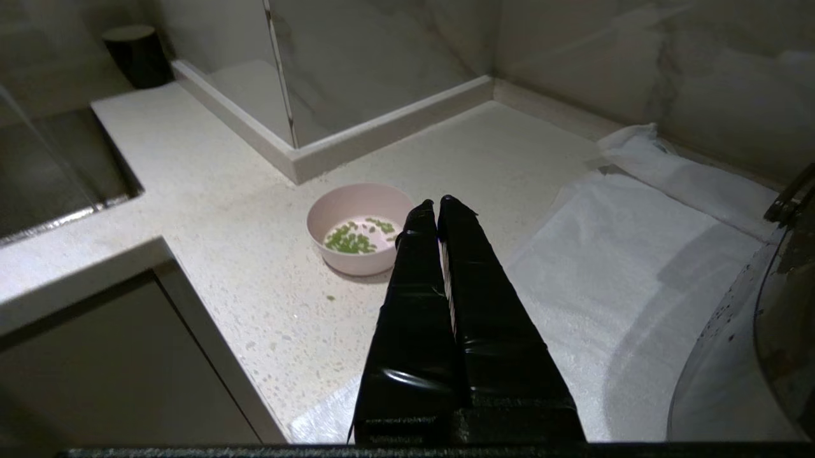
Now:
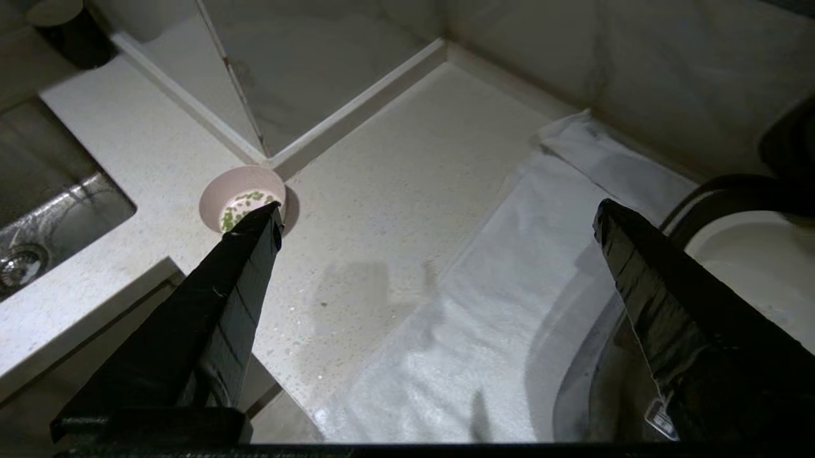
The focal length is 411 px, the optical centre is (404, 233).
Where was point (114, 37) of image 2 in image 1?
[175, 62]
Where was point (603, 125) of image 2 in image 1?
[672, 145]
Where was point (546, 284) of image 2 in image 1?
[622, 296]
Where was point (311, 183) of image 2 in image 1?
[338, 184]
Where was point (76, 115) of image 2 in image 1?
[117, 118]
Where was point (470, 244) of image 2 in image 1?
[520, 249]
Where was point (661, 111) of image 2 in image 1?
[744, 121]
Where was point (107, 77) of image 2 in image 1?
[158, 94]
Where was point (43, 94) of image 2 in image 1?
[94, 103]
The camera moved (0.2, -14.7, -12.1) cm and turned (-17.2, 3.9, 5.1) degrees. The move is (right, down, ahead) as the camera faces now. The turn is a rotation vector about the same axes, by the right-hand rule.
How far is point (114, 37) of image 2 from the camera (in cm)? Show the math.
In image 1: (175, 62)
Lens distortion: small
With the camera's turn undone = (175, 62) rotated by (17.2, -3.9, -5.1) degrees = (61, -93)
Shift in y = -93 - 37 = -130 px
Pixels from centre = -93 - 233 = -326 px
Depth = (focal length * move down - pixels from centre * move ahead) / shift = (411 * (-14.7) - (-326) * (-12.1)) / (-130) = (-6041.7 - 3944.6) / (-130) = -9986.3 / (-130) = 76.8 cm
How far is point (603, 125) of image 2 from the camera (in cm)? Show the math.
In image 1: (672, 145)
Lens distortion: small
With the camera's turn undone = (672, 145) rotated by (17.2, -3.9, -5.1) degrees = (649, -16)
Shift in y = -16 - 125 = -141 px
Pixels from centre = -16 - 233 = -249 px
Depth = (focal length * move down - pixels from centre * move ahead) / shift = (411 * (-14.7) - (-249) * (-12.1)) / (-141) = (-6041.7 - 3012.9) / (-141) = -9054.6 / (-141) = 64.2 cm
